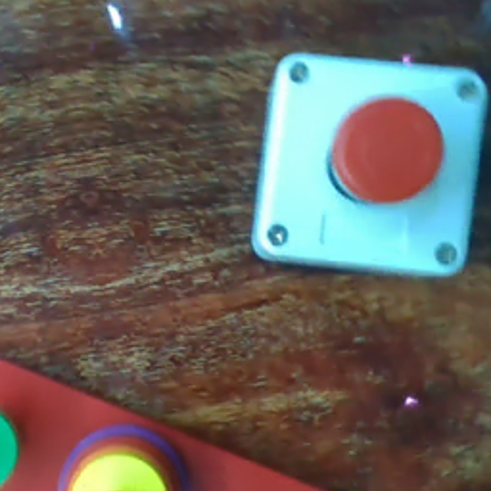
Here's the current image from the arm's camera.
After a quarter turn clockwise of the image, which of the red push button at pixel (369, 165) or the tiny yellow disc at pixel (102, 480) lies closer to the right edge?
the red push button
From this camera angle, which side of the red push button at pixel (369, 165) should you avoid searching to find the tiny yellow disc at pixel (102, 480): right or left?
right
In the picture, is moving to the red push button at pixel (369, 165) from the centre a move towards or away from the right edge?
towards
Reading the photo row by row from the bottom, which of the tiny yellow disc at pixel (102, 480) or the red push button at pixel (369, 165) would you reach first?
the tiny yellow disc
